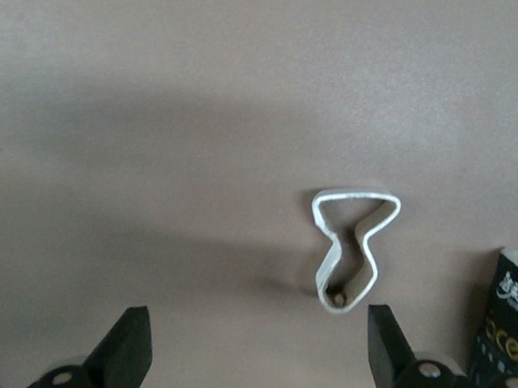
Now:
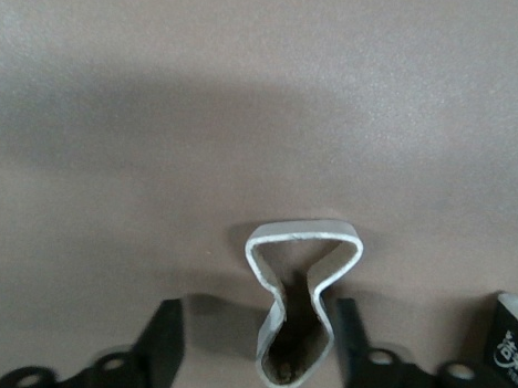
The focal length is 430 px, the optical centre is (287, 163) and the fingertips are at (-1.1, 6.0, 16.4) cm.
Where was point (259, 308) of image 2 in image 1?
[319, 251]
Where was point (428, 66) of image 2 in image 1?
[450, 73]
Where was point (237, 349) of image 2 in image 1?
[300, 284]
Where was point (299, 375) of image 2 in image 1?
[350, 301]
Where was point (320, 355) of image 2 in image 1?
[366, 286]
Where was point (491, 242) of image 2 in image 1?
[497, 207]
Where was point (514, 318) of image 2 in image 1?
[512, 264]
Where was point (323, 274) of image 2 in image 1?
[370, 225]
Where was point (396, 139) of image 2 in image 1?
[425, 128]
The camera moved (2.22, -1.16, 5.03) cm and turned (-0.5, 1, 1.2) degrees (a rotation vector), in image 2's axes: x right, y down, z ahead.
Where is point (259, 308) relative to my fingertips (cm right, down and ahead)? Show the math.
Match in image 1: (319, 251)
Lens distortion: small
With the camera's turn undone = (319, 251) rotated by (0.5, -1, -1.2) degrees = (313, 246)
Shift in y = 246 − 308 = -62 px
Pixels from centre = 246 − 163 = 83 px
Depth = (focal length × move down − pixels from centre × move ahead) ÷ shift = (430 × (-1.16) − 83 × 5.03) ÷ (-62) = (-498.8 − 417.49) ÷ (-62) = -916.29 ÷ (-62) = 14.8 cm
Right of the camera = (x − centre x) × depth ÷ focal length = (259 − 287) × 14.8 ÷ 430 = -1.0 cm
Down from the camera = (y − centre y) × depth ÷ focal length = (308 − 163) × 14.8 ÷ 430 = 5.0 cm
Offset = (right, down, depth) − fingertips = (-1.0, 5.0, 14.8) − (-1.1, 6.0, 16.4) = (0.1, -1.0, -1.6) cm
Between the fingers? maybe
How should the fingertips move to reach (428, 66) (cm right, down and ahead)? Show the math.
Match in image 1: (450, 73)
Lens distortion: small
With the camera's turn undone = (450, 73) rotated by (0.5, -1, -1.2) degrees = (440, 66)
Shift in x = 440 − 428 = 12 px
Pixels from centre = 440 − 287 = 153 px
Depth = (focal length × move right − pixels from centre × move ahead) ÷ shift = (430 × 2.22 − 153 × 5.03) ÷ 12 = (954.6 − 769.59) ÷ 12 = 185.01 ÷ 12 = 15.4 cm
Right of the camera = (x − centre x) × depth ÷ focal length = (428 − 287) × 15.4 ÷ 430 = 5.0 cm
Down from the camera = (y − centre y) × depth ÷ focal length = (66 − 163) × 15.4 ÷ 430 = -3.5 cm
Offset = (right, down, depth) − fingertips = (5.0, -3.5, 15.4) − (-1.1, 6.0, 16.4) = (6.1, -9.5, -1.0) cm
Between the fingers? no
